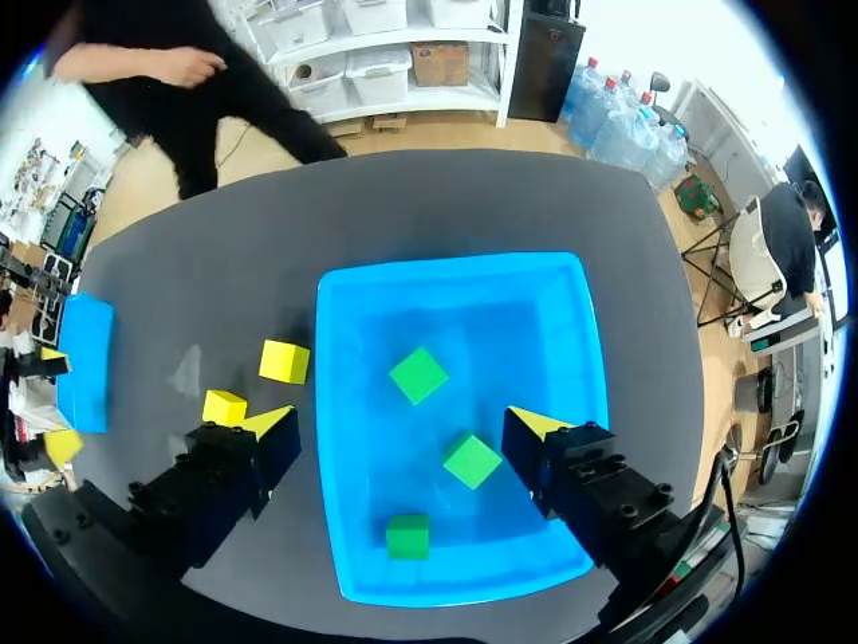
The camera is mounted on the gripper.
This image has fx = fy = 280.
Question: After rotating the image 180 degrees, does the yellow cube near column 284, row 362 appear to the left of the green cube near column 418, row 374? Answer in JSON.
Answer: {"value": "no"}

Question: If I flick the yellow cube near column 284, row 362 sideways toward whichever left-or-right border of the image is closest, does it go right or left? Answer in JSON.
Answer: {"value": "left"}

